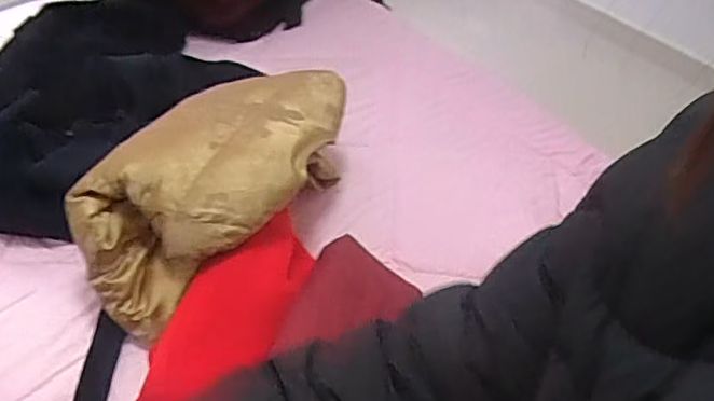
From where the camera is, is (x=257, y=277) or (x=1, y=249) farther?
(x=1, y=249)

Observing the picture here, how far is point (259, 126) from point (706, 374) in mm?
858

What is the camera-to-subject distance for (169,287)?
962 millimetres

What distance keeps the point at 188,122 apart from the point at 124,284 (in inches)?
10.54

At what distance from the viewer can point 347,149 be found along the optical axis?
1282 mm

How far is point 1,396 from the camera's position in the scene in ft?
3.019

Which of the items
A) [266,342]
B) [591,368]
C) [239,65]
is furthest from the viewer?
[239,65]

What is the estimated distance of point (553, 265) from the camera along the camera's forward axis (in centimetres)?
32.4

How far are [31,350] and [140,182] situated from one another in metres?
0.316

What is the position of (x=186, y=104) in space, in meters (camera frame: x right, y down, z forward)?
(-0.289, -0.163, 1.077)

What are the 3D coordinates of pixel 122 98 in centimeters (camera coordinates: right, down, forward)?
(-52.4, -22.8, 142.4)

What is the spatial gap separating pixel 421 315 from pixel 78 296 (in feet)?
2.641

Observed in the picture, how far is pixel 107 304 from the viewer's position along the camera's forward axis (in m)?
0.965

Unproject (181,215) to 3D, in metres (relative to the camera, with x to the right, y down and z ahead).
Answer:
(-0.253, 0.021, 0.919)

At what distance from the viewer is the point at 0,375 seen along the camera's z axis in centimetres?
95.0

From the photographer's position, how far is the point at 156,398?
2.718 feet

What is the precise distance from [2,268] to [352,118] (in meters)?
0.705

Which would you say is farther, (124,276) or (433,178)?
(433,178)

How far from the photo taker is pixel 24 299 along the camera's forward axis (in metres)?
1.039

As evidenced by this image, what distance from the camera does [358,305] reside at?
3.251ft

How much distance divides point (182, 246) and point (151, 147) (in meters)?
0.167

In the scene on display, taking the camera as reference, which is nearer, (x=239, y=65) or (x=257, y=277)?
(x=257, y=277)

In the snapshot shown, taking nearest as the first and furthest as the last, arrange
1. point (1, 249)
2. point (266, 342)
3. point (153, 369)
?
point (153, 369) < point (266, 342) < point (1, 249)
